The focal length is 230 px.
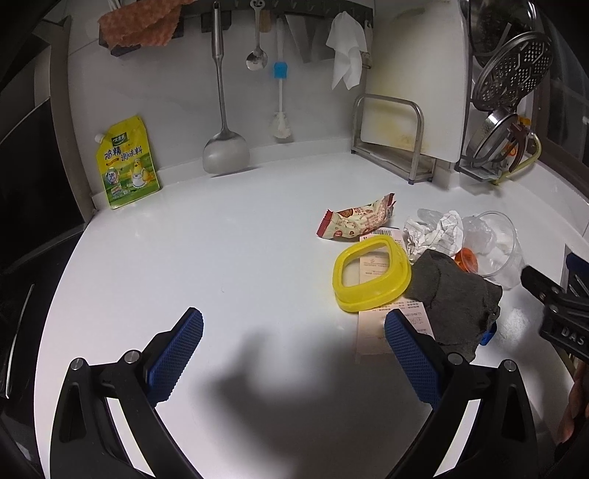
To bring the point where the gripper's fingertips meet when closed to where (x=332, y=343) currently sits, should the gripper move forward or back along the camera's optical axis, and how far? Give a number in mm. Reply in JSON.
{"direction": "forward", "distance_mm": 37}

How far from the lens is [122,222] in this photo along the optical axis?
32.4cm

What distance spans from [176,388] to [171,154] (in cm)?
44.5

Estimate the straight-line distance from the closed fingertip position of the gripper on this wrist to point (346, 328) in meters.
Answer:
0.073

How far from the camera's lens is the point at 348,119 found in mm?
515

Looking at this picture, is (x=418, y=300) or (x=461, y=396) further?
(x=418, y=300)

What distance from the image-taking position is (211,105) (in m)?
0.376

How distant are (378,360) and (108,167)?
1.793ft

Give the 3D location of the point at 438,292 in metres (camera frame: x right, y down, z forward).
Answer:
(0.119, 0.037, 0.157)

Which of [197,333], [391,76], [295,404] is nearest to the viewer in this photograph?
[197,333]

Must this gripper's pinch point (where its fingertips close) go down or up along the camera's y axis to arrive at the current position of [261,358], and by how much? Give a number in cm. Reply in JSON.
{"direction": "down", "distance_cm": 5.1}

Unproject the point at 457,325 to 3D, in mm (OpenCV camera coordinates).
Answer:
(131, 64, 139)

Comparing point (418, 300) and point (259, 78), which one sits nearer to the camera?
point (418, 300)

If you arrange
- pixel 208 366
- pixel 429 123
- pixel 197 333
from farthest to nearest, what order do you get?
pixel 429 123
pixel 208 366
pixel 197 333

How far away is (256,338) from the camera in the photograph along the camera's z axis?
172 mm

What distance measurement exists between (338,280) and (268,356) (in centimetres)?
8.7

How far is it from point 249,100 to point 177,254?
35.7 centimetres

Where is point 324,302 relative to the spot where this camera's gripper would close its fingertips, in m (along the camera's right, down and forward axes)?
(0.027, 0.016, 0.069)

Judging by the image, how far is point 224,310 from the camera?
0.193 meters

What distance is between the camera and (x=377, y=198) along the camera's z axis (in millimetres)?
356

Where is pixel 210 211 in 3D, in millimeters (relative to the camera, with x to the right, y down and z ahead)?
(-130, -55, 332)

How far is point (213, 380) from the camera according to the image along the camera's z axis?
0.141 m

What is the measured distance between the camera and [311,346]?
16.6 cm

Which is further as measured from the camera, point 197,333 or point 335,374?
point 335,374

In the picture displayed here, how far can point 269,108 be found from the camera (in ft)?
1.410

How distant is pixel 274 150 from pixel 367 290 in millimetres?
427

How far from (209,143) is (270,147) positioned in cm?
15.6
